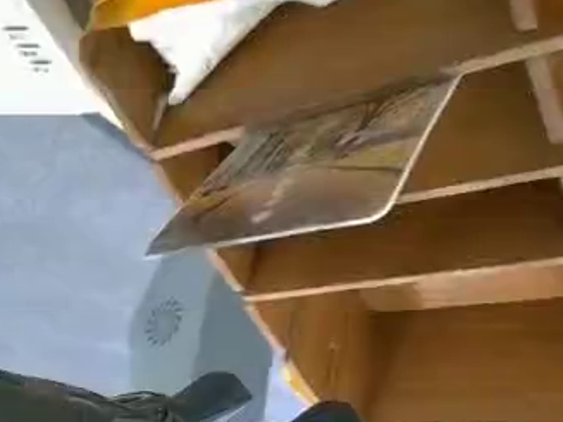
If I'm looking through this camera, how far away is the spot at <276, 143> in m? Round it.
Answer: About 0.17 metres.
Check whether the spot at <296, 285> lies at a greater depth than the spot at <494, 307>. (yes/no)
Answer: No.
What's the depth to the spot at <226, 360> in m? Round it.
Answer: About 1.35 metres from the camera.
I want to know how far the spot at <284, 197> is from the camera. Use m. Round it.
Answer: I'd say 0.14 metres.
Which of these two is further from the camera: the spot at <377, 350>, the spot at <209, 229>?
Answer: It's the spot at <377, 350>.
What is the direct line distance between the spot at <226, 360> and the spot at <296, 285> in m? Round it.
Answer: I'd say 1.17 metres.
